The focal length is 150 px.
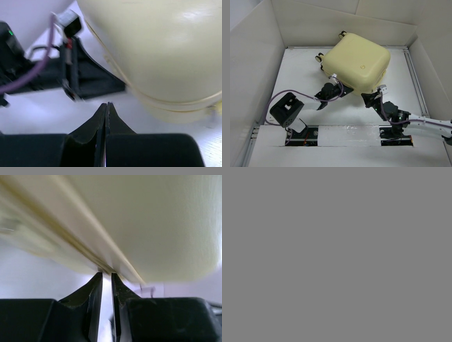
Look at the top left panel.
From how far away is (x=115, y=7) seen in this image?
0.648 ft

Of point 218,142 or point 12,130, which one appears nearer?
point 218,142

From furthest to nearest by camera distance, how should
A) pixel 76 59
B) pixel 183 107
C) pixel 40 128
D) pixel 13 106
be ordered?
pixel 13 106, pixel 40 128, pixel 76 59, pixel 183 107

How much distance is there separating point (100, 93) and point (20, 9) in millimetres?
670

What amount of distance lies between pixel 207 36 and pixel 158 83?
67mm

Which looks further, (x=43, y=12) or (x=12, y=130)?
(x=43, y=12)

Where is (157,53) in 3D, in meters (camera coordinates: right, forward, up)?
(0.050, 0.166, 0.032)

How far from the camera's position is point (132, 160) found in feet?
0.098

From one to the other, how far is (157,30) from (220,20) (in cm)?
5.9

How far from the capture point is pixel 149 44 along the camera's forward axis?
0.556 feet

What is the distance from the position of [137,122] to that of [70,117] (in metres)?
0.177

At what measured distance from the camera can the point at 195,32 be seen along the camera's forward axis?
153 millimetres

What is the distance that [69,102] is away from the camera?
0.431 metres

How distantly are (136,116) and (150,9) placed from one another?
0.758 feet

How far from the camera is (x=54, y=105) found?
1.454ft

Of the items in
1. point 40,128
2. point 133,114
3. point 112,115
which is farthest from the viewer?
point 40,128

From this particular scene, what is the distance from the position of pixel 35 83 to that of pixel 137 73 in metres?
0.168

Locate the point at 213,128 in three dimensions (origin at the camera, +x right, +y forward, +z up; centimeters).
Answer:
(19.1, 28.0, -8.4)

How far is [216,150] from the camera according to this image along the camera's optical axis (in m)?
0.260

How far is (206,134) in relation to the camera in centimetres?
27.9

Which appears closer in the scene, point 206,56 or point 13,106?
point 206,56

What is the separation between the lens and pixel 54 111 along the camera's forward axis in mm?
431

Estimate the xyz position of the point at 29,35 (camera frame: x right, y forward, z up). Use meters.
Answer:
(-0.394, 0.746, 0.229)
